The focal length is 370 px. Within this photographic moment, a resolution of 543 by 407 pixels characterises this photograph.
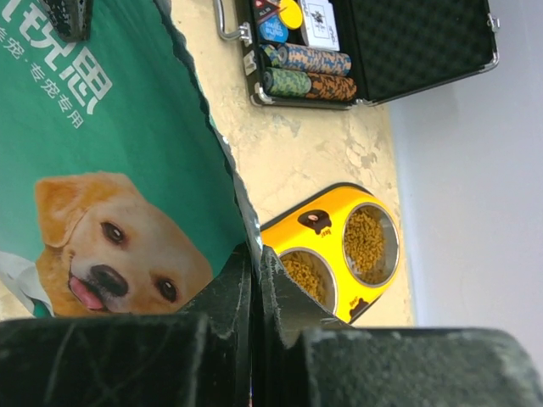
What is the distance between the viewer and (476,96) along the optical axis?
2.129 ft

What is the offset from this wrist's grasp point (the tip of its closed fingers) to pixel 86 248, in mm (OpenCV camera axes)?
(-83, -7, 26)

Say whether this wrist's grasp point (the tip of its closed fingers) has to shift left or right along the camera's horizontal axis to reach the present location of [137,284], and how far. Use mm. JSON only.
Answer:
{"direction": "left", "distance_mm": 56}

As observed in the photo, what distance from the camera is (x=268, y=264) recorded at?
0.117 m

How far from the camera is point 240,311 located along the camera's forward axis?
8.2cm

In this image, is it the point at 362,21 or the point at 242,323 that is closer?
the point at 242,323

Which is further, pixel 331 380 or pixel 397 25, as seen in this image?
pixel 397 25

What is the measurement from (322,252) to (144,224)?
0.415 meters

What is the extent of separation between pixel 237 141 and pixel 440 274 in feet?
1.491

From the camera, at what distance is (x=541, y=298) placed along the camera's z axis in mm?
570

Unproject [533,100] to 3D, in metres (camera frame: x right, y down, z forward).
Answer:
(0.408, -0.161, 0.584)

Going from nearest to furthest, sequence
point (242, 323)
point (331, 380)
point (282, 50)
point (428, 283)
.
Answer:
point (331, 380), point (242, 323), point (282, 50), point (428, 283)

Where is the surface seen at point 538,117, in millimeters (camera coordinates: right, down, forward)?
(412, -133, 578)

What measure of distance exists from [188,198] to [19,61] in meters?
0.085

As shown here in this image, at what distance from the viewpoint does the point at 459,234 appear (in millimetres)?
667

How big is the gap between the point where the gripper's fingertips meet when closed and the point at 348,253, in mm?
484

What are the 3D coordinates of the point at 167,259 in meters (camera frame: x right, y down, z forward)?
(-0.044, 0.024, 0.155)

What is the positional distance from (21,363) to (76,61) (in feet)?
0.432

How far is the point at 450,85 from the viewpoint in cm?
68.2

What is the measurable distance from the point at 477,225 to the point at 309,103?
359mm

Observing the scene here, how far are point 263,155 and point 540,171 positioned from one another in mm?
428

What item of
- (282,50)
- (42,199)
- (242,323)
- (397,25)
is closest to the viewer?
(242,323)

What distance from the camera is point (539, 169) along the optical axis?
0.576m

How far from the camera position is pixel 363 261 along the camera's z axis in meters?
0.626

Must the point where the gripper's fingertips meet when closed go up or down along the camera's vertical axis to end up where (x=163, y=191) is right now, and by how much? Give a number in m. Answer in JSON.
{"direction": "up", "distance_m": 0.033}

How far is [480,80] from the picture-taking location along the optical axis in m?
0.644

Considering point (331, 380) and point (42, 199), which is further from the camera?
point (42, 199)
